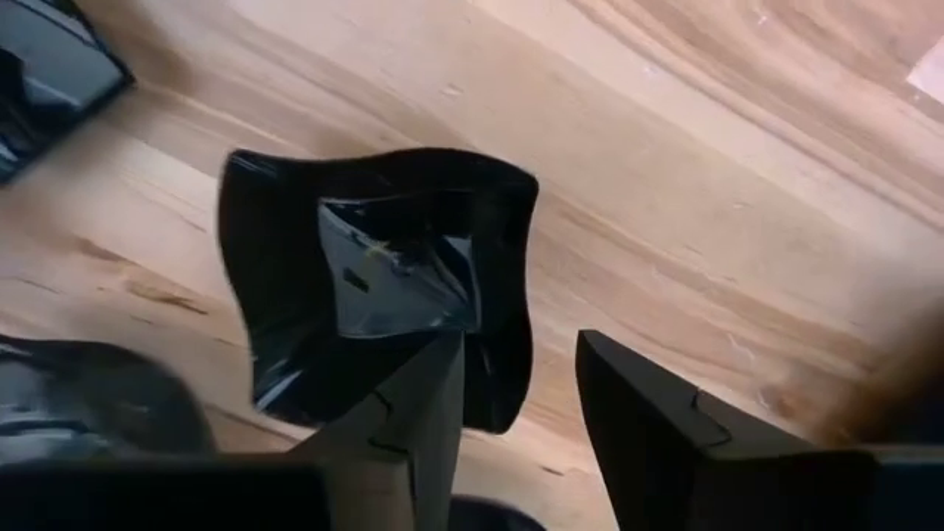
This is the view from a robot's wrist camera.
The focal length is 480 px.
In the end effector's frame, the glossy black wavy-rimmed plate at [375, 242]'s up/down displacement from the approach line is 1.6 cm up.
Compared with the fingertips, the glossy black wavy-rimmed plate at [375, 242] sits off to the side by 3.9 cm to the left.
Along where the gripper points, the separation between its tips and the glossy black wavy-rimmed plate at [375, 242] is 3.0 cm.
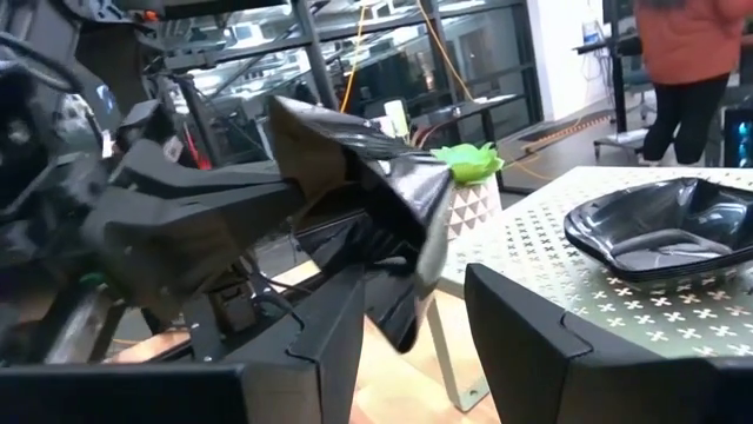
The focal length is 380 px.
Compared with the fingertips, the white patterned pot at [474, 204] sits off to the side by 9.8 cm to the right.
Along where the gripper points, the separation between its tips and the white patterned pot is 32.5 cm.
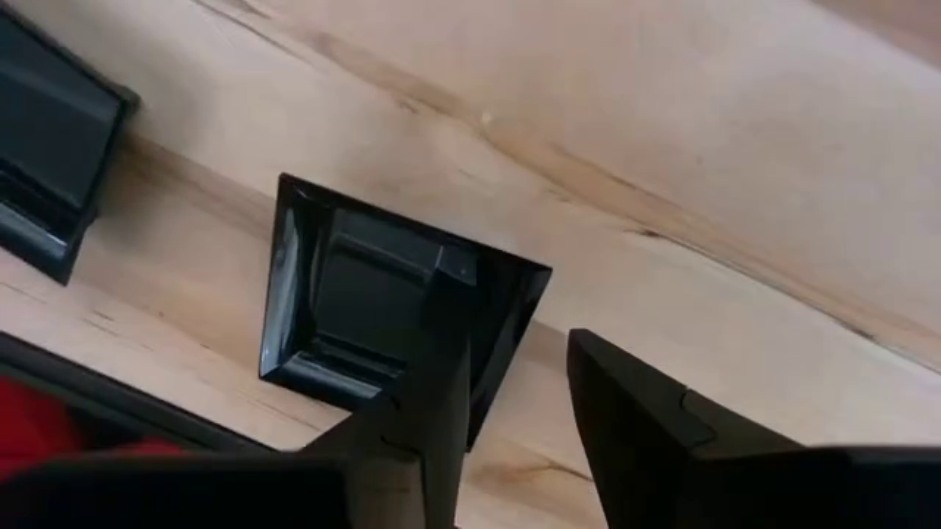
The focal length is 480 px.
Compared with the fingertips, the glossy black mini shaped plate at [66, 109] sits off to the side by 10.7 cm to the left.
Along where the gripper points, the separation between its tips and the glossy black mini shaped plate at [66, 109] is 2.1 cm.
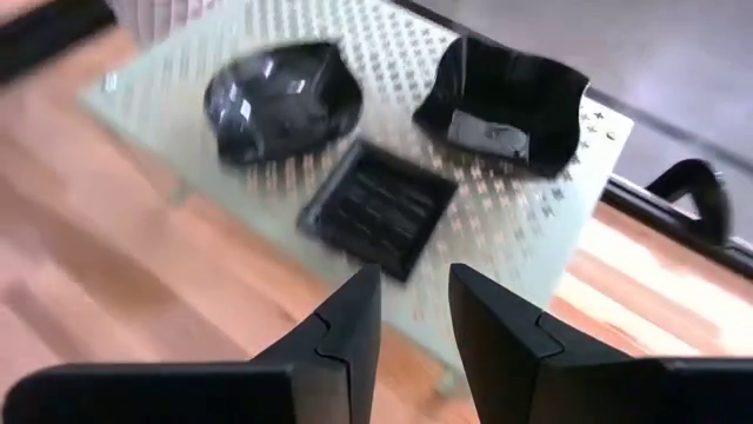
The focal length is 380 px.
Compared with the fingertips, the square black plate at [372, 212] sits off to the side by 1.6 cm to the left.
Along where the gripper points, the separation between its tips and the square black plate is 9.9 cm.
